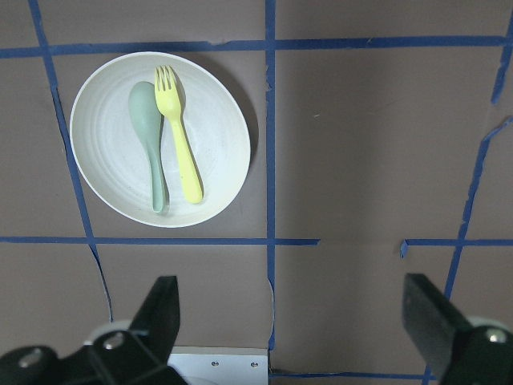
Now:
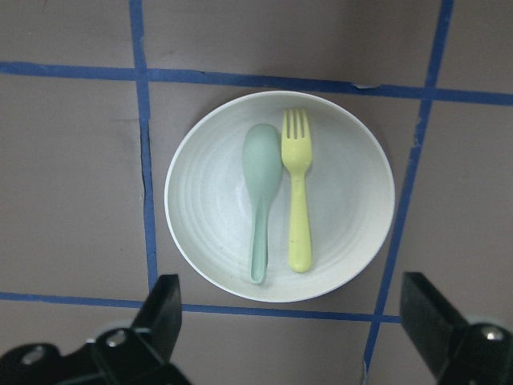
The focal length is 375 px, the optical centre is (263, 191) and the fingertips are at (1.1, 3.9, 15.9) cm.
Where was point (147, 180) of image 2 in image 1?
[64, 135]
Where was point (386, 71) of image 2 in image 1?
[232, 29]
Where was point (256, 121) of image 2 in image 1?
[137, 80]
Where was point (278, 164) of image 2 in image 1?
[157, 112]
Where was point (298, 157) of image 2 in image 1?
[170, 105]
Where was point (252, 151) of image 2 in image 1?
[133, 104]
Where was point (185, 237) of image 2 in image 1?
[96, 178]
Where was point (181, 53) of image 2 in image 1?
[71, 30]
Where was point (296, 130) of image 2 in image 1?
[164, 83]
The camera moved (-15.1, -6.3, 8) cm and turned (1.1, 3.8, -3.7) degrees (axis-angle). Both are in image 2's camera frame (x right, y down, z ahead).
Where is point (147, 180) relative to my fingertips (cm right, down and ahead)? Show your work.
In image 1: (64, 135)
Lens distortion: small
Corrected for the turn = (64, 135) rotated by (-1.1, -3.8, 3.7) degrees = (36, 126)
Disparity in x = 36 - 147 = -111 px
Pixels from centre = 36 - 263 = -227 px
Depth = (focal length × move right - pixels from centre × move ahead) / disparity = (375 × (-15.1) - (-227) × 8) / (-111) = (-5662.5 - (-1816)) / (-111) = -3846.5 / (-111) = 34.7 cm
Right of the camera = (x - centre x) × depth / focal length = (147 - 263) × 34.7 / 375 = -10.7 cm
Down from the camera = (y - centre y) × depth / focal length = (180 - 191) × 34.7 / 375 = -1.0 cm
From the fingertips = (right, down, depth) - fingertips = (-10.7, -1.0, 34.7) - (1.1, 3.9, 15.9) = (-11.8, -4.9, 18.8) cm
Between the fingers? no
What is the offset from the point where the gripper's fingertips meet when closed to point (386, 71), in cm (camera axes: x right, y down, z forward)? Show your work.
In image 1: (232, 29)
Lens distortion: small
Corrected for the turn = (232, 29) rotated by (-1.1, -3.8, 3.7) degrees = (217, 34)
Disparity in x = 217 - 386 = -169 px
Pixels from centre = 217 - 263 = -46 px
Depth = (focal length × move right - pixels from centre × move ahead) / disparity = (375 × (-15.1) - (-46) × 8) / (-169) = (-5662.5 - (-368)) / (-169) = -5294.5 / (-169) = 31.3 cm
Right of the camera = (x - centre x) × depth / focal length = (386 - 263) × 31.3 / 375 = 10.3 cm
Down from the camera = (y - centre y) × depth / focal length = (71 - 191) × 31.3 / 375 = -10.0 cm
From the fingertips = (right, down, depth) - fingertips = (10.3, -10.0, 31.3) - (1.1, 3.9, 15.9) = (9.2, -13.9, 15.4) cm
Between the fingers? no
